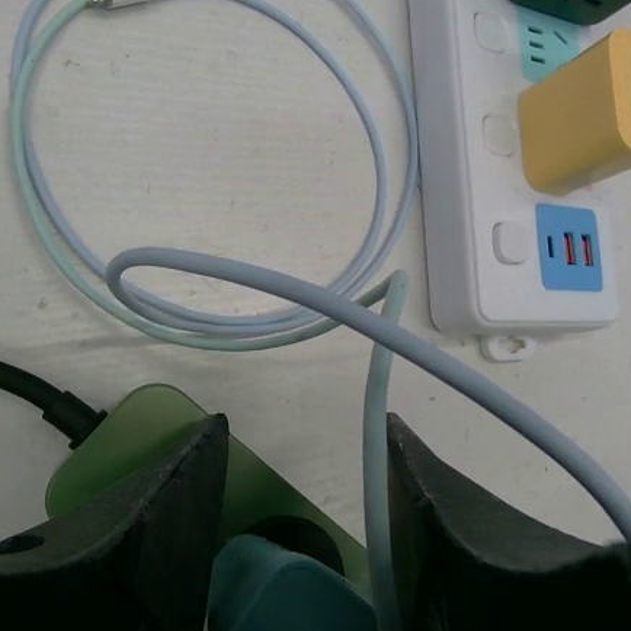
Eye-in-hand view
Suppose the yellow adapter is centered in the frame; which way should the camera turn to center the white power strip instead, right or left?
left

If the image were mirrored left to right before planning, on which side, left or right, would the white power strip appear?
left

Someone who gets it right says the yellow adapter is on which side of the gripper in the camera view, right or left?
right

